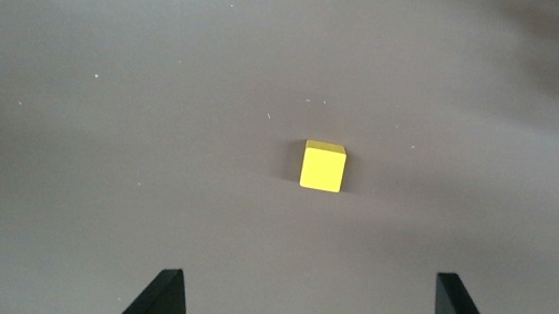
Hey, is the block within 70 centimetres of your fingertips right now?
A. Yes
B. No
A
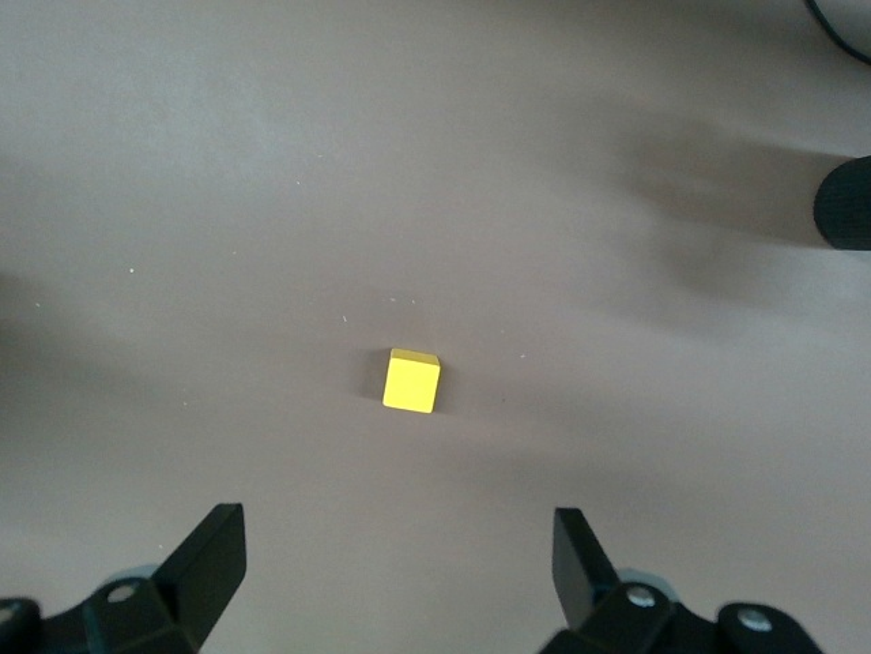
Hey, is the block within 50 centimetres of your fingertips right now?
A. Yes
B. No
A
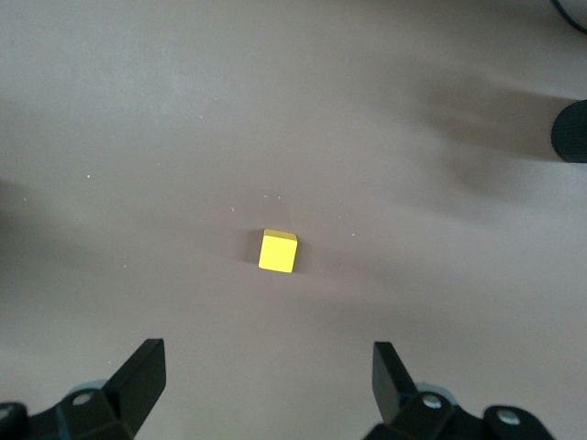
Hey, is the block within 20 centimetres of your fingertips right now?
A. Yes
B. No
B
